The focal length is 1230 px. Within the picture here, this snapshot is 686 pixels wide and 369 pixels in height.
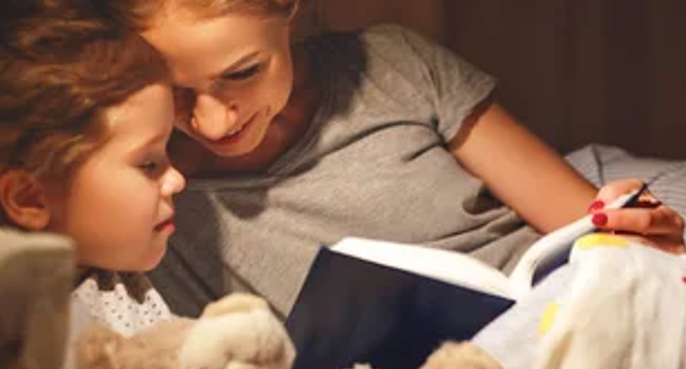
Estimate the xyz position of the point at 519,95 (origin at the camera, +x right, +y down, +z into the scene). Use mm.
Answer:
(236, -120, 1644)

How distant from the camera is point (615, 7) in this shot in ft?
5.38

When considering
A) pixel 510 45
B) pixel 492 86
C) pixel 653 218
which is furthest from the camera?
pixel 510 45

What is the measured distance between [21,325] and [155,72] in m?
0.23

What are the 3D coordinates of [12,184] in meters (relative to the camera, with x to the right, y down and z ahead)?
(-0.23, 0.00, 0.86)

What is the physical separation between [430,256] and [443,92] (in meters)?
0.26

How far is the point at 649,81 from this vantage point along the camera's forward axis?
5.45ft

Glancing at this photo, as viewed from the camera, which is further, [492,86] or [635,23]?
[635,23]

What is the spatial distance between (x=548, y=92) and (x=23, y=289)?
40.1 inches

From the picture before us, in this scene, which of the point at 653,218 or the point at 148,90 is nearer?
the point at 148,90

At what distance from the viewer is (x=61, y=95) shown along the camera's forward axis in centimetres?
86

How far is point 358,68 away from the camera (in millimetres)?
1211

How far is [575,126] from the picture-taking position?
5.46 feet

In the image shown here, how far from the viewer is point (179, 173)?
97 cm

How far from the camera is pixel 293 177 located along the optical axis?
1088 millimetres

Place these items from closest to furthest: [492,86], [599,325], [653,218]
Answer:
[599,325]
[653,218]
[492,86]

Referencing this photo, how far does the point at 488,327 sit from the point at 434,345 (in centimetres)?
5

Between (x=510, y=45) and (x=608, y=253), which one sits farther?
(x=510, y=45)

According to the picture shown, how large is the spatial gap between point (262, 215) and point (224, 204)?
0.12 feet

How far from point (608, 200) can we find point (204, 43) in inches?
14.9

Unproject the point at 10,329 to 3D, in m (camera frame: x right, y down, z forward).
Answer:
(-0.20, 0.09, 0.76)

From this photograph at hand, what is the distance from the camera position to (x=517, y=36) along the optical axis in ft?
5.28

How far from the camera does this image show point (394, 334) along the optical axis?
99cm
